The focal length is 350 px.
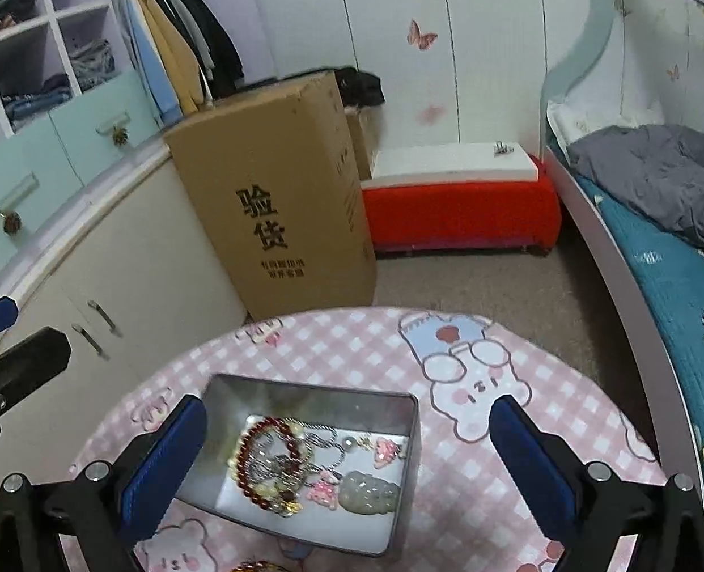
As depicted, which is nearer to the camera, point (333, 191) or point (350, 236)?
point (333, 191)

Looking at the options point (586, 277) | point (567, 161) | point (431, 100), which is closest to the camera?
point (567, 161)

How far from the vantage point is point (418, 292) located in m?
1.314

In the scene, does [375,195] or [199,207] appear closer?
[199,207]

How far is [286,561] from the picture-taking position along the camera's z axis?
177mm

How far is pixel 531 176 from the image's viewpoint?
1.120m

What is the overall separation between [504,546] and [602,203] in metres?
1.047

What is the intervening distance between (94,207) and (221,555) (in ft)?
2.771

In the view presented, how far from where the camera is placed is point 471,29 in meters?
1.029

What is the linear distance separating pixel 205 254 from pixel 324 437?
3.113ft

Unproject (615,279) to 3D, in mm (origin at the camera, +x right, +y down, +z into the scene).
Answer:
(722, -27, 761)

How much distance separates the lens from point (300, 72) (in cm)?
126.1

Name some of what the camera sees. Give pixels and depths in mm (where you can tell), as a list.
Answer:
- pale green carved pendant (369, 491): 206 mm
- dark red bead bracelet (257, 461)
- round table (466, 507): 185 mm

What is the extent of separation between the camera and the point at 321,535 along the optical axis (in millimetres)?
189

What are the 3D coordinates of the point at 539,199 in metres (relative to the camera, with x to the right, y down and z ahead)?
(0.688, -0.325, 1.129)

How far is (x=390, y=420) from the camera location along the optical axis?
214 mm

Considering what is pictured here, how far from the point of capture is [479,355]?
0.865 feet

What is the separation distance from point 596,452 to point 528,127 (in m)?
1.463
